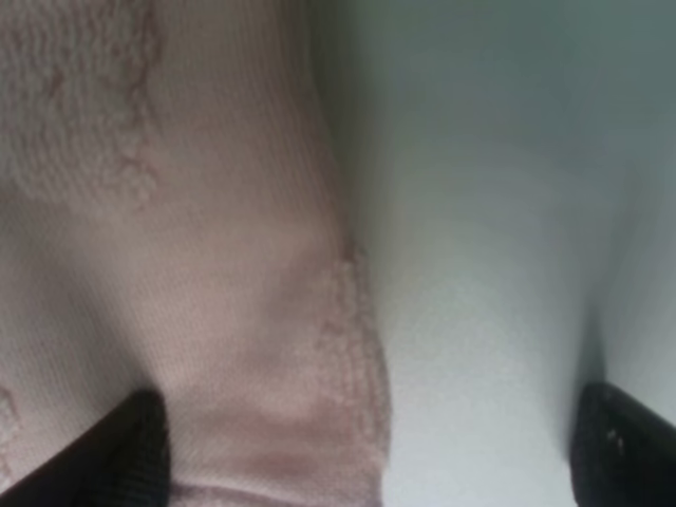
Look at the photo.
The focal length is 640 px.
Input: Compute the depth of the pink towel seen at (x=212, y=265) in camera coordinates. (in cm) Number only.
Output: 10.6
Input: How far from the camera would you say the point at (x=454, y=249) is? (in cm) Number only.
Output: 10.6
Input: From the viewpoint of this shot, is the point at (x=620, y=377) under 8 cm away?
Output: no
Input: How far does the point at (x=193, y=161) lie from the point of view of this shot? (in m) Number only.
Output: 0.098
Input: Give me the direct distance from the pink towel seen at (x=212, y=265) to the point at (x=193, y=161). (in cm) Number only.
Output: 1.8
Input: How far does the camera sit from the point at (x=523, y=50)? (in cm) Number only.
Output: 9.6
